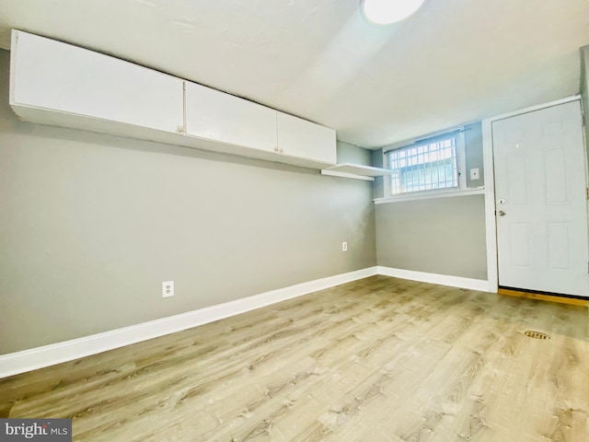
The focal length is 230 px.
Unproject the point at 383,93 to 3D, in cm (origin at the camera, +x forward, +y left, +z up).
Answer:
(212, -83, 119)

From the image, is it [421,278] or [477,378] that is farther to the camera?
[421,278]

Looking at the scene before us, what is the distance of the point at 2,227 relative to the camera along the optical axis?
4.71 ft

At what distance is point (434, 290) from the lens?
9.41 ft

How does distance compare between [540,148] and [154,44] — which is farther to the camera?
[540,148]

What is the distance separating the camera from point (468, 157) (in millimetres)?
2918

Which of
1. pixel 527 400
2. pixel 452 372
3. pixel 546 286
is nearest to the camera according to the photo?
pixel 527 400

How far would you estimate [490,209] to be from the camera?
2.74 m

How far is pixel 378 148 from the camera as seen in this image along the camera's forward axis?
3836 millimetres

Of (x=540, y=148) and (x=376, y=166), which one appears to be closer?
(x=540, y=148)

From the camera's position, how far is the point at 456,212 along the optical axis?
303 centimetres

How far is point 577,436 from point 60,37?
3307mm

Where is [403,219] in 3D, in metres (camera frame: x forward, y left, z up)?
(3.55, -1.71, 0.02)

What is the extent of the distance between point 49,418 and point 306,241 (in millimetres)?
2378

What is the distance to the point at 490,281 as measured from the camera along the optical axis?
2.73 m

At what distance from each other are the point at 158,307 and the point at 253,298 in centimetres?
89

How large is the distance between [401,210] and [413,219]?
23 centimetres

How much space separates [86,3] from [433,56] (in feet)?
7.09

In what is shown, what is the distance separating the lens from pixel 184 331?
1.98m

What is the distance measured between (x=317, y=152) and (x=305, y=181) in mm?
441

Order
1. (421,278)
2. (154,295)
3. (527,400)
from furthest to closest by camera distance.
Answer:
(421,278), (154,295), (527,400)

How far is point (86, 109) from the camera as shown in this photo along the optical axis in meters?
1.44

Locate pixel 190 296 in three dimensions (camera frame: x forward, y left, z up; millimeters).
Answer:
(2072, 947, -686)
